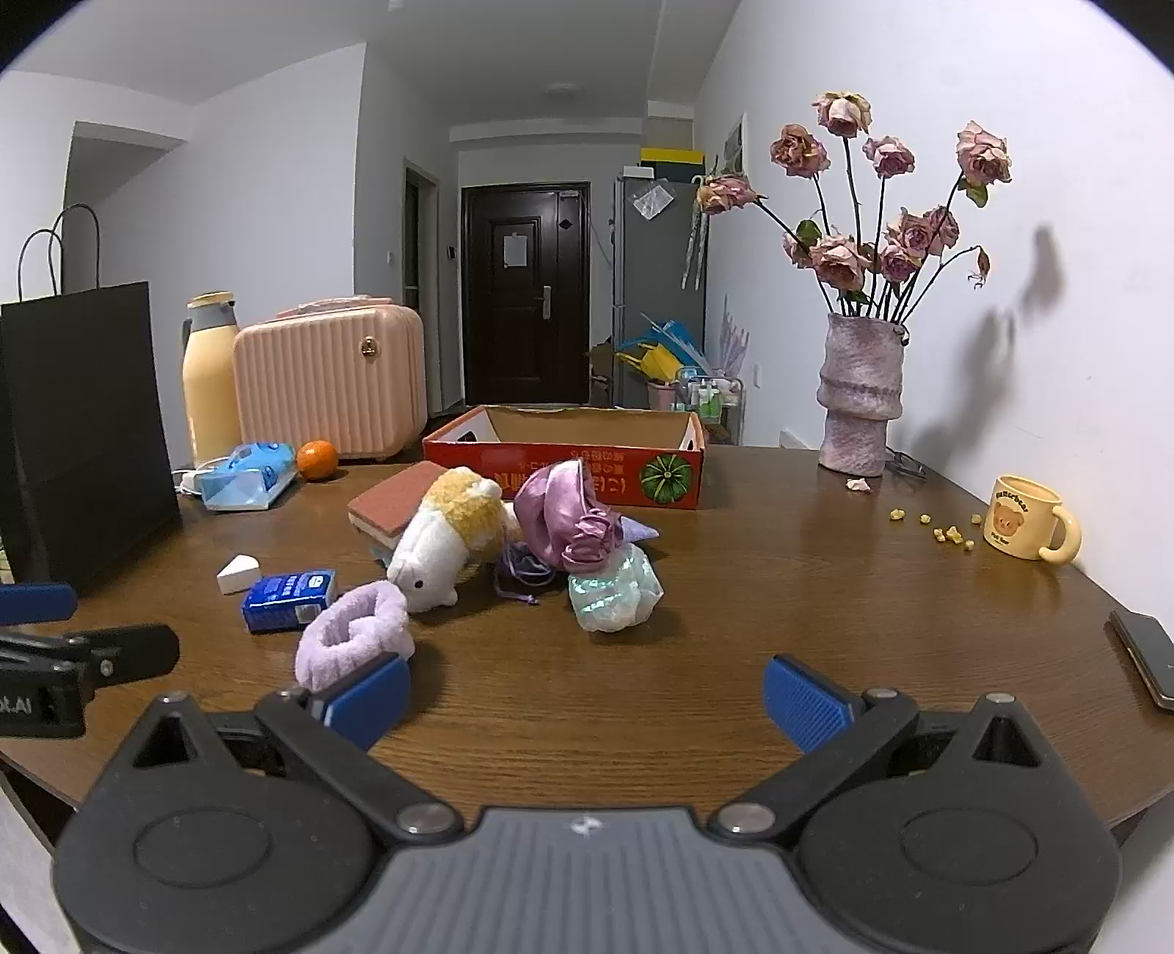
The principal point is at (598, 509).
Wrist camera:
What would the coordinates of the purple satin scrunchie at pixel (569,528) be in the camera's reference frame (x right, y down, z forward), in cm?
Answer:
(-1.4, -0.1, 38.4)
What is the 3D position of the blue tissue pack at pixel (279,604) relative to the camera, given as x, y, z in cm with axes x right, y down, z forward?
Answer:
(-23.9, 5.8, 37.2)
